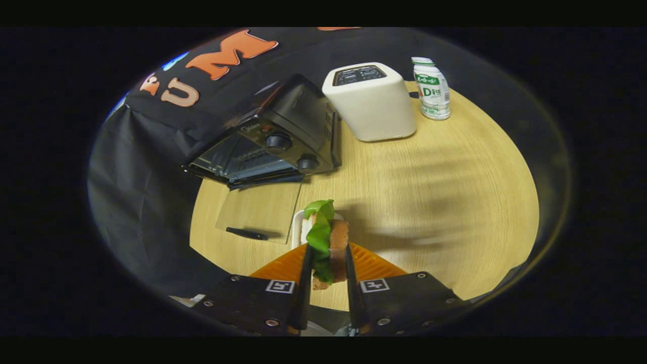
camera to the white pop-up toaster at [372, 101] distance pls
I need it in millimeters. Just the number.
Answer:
206
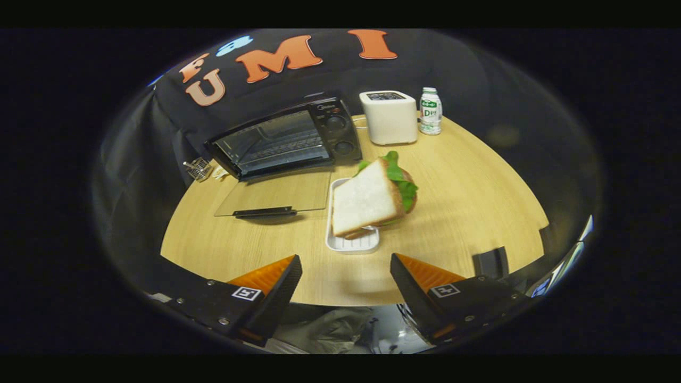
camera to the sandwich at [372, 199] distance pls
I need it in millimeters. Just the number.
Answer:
213
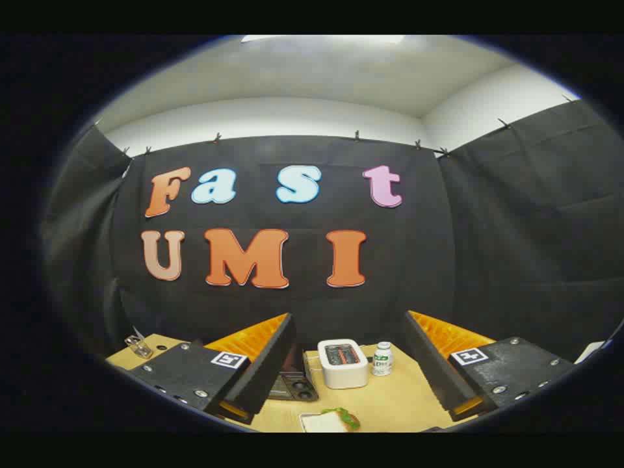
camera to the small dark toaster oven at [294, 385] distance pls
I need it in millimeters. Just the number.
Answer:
376
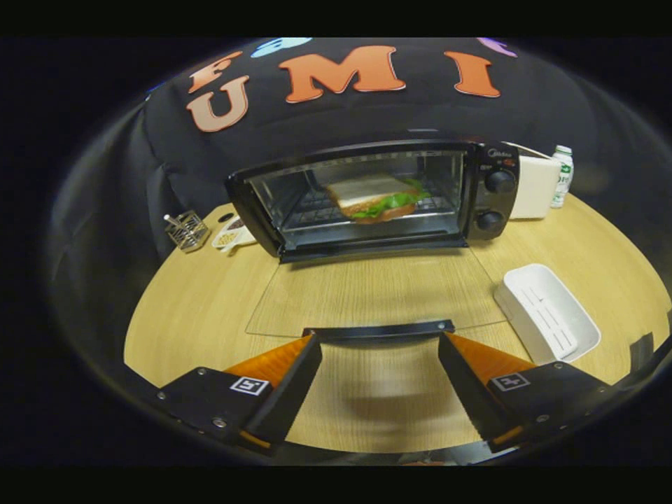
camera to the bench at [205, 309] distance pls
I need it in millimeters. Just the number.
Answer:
362
